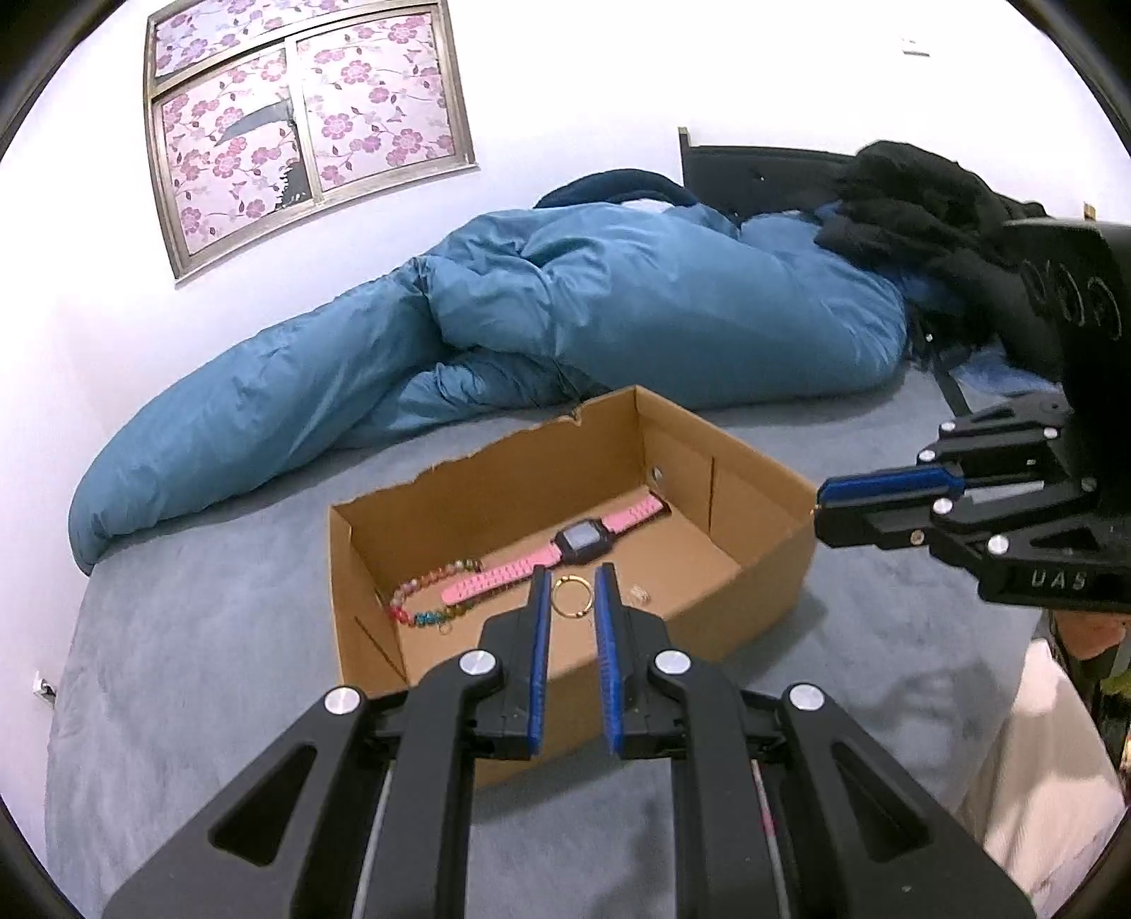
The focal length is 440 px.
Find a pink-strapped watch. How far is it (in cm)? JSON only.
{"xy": [583, 541], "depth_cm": 37.2}
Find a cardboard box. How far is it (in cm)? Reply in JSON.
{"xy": [720, 566], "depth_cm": 34.2}
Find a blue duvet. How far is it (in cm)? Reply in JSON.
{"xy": [559, 305], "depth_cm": 46.1}
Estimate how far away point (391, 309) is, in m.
0.545
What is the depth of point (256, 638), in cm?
33.1
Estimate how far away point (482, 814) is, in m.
0.205
